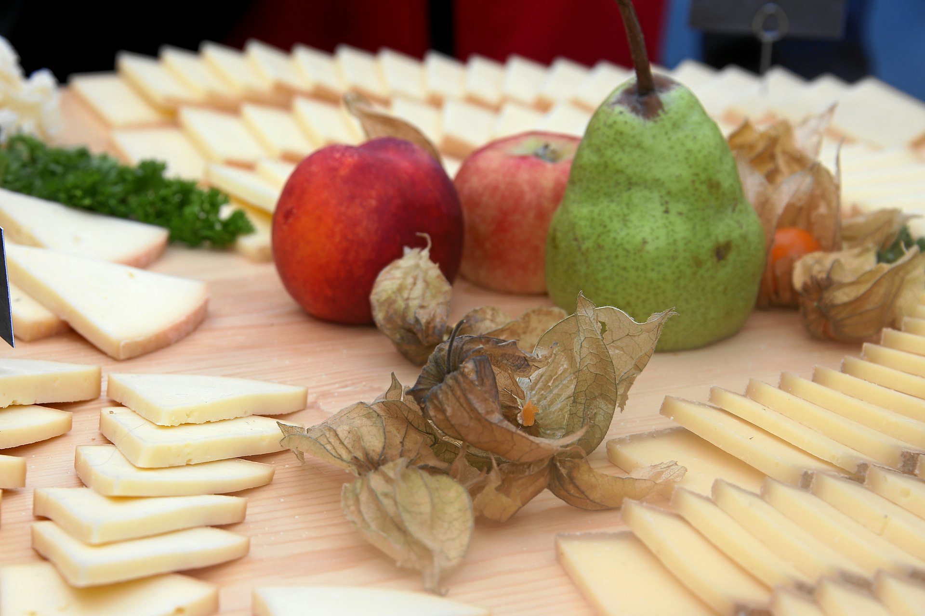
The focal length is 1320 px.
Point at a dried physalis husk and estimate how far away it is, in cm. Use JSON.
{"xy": [386, 124], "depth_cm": 58.0}
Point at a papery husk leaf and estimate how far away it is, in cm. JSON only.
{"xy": [589, 370], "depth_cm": 41.8}
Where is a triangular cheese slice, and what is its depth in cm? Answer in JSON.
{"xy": [110, 299], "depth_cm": 52.5}
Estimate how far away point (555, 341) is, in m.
0.42
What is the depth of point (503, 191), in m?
0.55
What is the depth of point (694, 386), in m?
0.49
